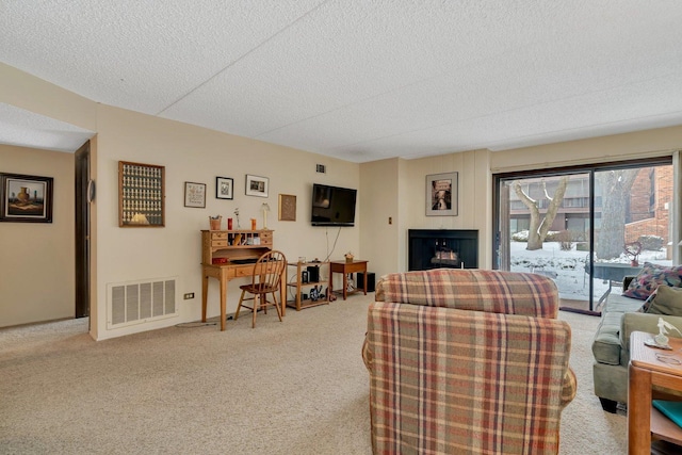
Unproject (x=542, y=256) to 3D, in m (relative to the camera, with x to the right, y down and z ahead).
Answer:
(3.02, 0.43, 4.97)

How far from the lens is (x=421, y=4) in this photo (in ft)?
6.10

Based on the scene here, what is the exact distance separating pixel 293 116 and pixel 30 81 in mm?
2240

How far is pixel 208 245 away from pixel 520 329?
3.55 metres

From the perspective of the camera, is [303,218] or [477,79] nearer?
[477,79]

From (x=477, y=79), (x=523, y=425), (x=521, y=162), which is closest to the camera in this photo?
(x=523, y=425)

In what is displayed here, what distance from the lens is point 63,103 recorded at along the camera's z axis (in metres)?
2.99

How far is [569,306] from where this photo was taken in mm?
4711

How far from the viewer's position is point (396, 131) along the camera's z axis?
4.29m

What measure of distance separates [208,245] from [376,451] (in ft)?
10.2

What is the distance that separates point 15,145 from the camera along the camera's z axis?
394 cm

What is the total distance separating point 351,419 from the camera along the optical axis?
6.58ft

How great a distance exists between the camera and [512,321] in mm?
1236

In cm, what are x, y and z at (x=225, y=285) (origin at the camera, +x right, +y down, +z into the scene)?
(-130, 65, 374)

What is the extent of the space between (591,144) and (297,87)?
4.02m

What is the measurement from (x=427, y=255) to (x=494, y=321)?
460 cm

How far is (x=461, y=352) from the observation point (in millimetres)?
1298

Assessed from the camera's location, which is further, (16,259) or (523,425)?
(16,259)

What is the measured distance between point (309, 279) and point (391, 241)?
1.63 meters

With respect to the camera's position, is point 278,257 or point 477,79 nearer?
point 477,79

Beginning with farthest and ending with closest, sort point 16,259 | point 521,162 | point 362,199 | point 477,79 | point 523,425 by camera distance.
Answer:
point 362,199 → point 521,162 → point 16,259 → point 477,79 → point 523,425

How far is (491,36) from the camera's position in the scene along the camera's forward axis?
215 centimetres

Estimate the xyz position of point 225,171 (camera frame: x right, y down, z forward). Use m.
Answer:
(-1.52, -0.74, 4.37)
